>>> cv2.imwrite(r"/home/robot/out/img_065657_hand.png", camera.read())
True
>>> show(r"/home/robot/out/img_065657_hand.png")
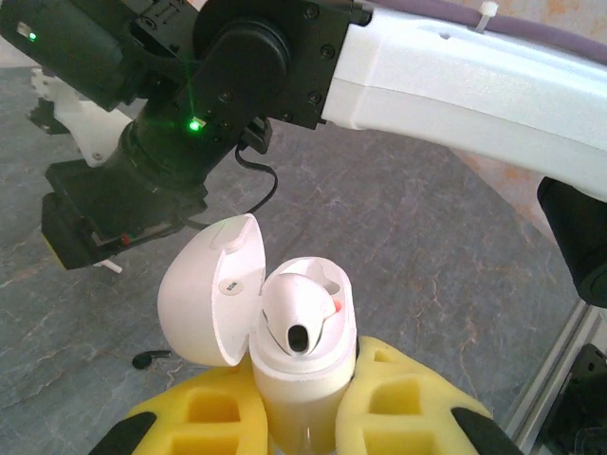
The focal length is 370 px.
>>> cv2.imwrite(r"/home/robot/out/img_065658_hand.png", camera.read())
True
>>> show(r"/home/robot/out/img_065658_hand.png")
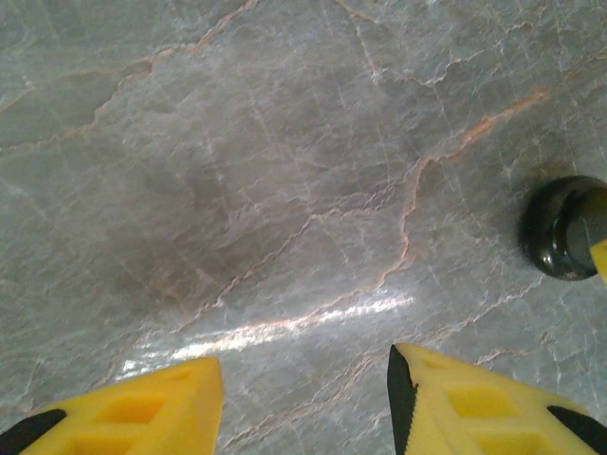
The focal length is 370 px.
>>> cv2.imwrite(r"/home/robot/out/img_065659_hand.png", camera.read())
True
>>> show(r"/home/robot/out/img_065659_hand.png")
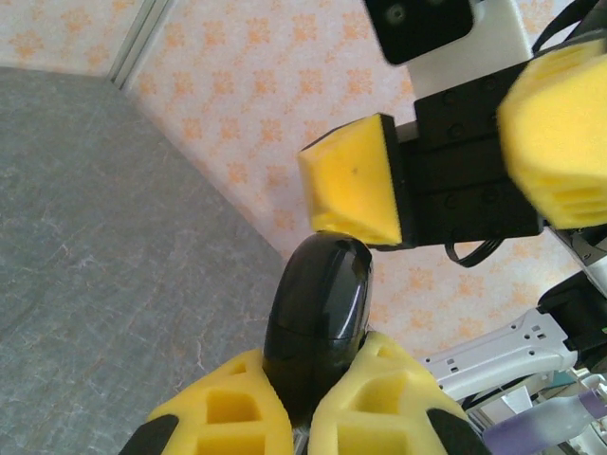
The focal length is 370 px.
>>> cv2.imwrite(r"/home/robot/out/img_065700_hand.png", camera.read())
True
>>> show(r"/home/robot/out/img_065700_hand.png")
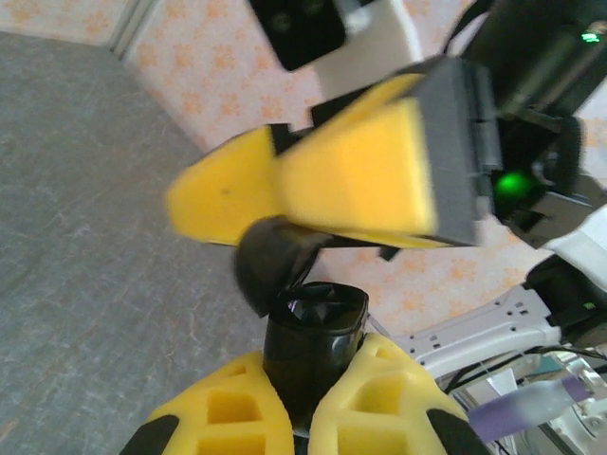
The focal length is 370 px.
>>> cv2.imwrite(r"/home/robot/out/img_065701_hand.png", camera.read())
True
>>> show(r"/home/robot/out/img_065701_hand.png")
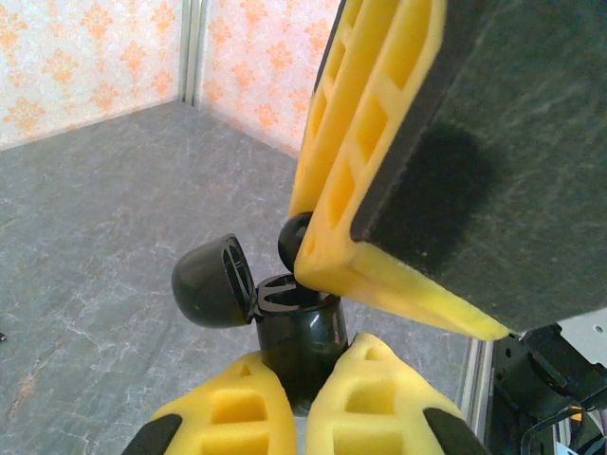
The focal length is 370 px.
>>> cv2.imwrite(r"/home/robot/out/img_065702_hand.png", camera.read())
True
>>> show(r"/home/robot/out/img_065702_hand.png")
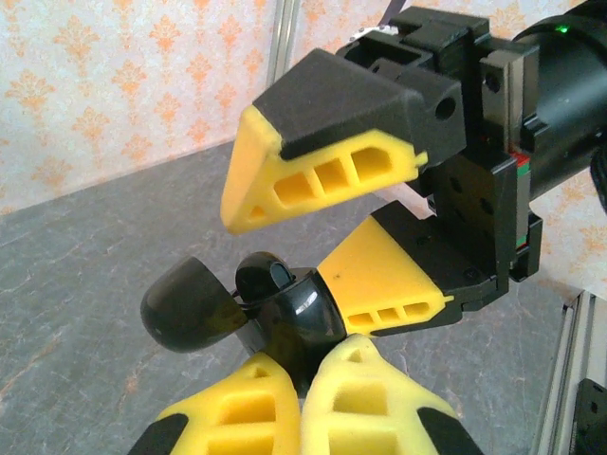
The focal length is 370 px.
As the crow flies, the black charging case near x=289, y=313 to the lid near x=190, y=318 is 0.02m.
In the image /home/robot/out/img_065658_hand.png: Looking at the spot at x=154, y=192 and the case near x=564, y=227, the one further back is the case near x=564, y=227.
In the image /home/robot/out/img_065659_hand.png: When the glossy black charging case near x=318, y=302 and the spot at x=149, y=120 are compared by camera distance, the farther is the spot at x=149, y=120.
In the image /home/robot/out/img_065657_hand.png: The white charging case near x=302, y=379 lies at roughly 0.06m from the camera.
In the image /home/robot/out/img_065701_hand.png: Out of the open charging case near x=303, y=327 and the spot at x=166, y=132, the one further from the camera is the spot at x=166, y=132.
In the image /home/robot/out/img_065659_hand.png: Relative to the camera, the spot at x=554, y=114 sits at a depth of 0.08m.
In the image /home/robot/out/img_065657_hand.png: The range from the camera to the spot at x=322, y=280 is 0.09m.
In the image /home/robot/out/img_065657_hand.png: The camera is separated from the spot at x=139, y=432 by 0.06m.
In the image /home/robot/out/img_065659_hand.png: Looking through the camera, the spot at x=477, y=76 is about 0.16m away.
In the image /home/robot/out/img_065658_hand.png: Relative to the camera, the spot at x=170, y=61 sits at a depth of 0.13m.
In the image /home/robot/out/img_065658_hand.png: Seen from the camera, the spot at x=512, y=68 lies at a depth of 0.17m.
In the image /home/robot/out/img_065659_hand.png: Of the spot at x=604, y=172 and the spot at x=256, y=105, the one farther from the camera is the spot at x=256, y=105.
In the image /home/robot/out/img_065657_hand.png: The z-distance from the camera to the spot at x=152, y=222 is 0.26m.
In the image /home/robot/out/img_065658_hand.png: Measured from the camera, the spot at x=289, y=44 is 0.14m away.
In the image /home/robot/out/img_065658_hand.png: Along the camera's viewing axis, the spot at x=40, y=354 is 0.13m out.
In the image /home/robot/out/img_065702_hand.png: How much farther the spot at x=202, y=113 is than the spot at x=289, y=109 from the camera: 0.64m.
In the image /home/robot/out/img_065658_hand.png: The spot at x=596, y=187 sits 0.16m from the camera.
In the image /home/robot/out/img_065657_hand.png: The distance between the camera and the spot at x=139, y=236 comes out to 0.27m.
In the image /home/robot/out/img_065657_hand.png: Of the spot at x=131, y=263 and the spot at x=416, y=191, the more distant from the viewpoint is the spot at x=416, y=191.
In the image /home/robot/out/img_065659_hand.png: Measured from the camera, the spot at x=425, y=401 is 0.06m away.
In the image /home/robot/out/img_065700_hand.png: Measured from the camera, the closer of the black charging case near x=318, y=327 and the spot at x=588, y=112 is the black charging case near x=318, y=327.
